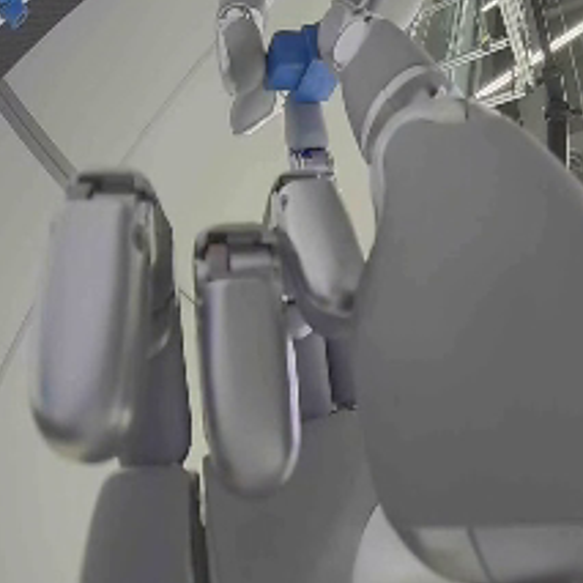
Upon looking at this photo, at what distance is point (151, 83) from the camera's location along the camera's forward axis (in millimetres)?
976

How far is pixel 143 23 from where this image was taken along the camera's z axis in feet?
2.979

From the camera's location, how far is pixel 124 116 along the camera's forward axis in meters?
0.963

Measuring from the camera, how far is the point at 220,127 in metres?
1.128

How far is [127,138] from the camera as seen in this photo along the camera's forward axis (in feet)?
3.227

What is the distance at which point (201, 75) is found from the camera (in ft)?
3.442

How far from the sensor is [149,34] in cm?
92.7

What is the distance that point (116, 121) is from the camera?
95.3 cm
